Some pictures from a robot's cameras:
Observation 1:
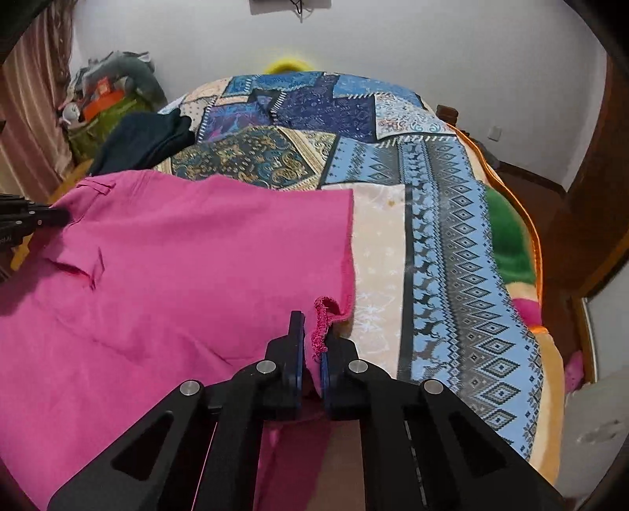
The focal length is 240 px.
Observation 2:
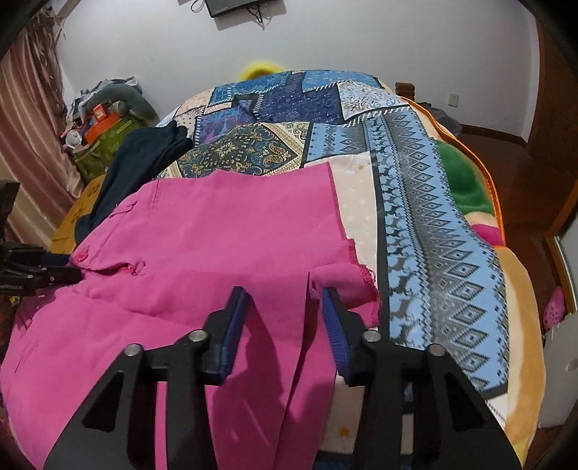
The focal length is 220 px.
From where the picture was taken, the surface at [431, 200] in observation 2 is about 18.8 centimetres away.
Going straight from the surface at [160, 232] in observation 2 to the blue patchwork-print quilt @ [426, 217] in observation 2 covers 27.2 centimetres.
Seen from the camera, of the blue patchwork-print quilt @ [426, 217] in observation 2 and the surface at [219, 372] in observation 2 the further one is the blue patchwork-print quilt @ [426, 217] in observation 2.
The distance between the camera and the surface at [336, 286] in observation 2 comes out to 12.7 centimetres.
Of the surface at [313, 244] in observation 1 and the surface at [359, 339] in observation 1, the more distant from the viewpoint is the surface at [313, 244] in observation 1.
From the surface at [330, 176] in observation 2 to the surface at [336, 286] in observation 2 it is 15.6 centimetres.
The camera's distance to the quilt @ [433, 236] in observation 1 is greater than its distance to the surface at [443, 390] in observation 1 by 13.3 centimetres.
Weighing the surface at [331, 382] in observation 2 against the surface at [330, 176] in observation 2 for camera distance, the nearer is the surface at [331, 382] in observation 2.
